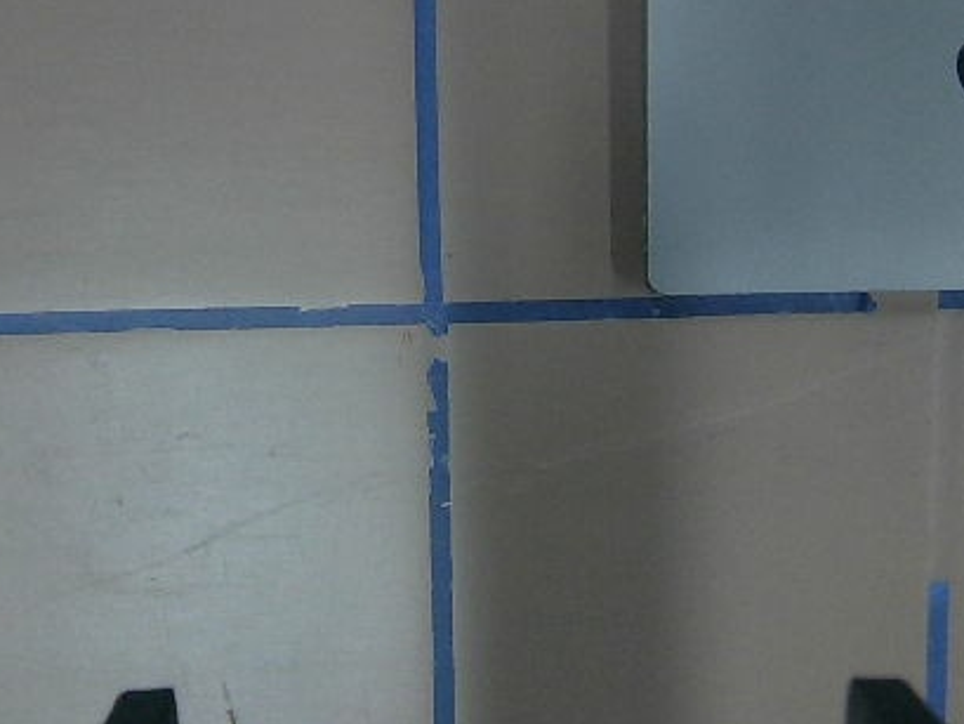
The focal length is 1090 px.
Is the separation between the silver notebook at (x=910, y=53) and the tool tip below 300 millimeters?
no
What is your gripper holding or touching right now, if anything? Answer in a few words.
Nothing that can be seen.
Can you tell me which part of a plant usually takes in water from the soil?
A plant's roots usually take in water from the soil.
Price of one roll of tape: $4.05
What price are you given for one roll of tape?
One roll of tape costs $4.05.
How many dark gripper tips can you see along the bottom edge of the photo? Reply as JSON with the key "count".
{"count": 2}
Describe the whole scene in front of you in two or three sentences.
I'm looking at a pale, scuffed surface marked with strips of blue tape that cross near the middle. A flat, silvery-blue object with a rounded corner is partly in view at the upper right. Some of the tape is torn or missing, and shadows fall across the right side.
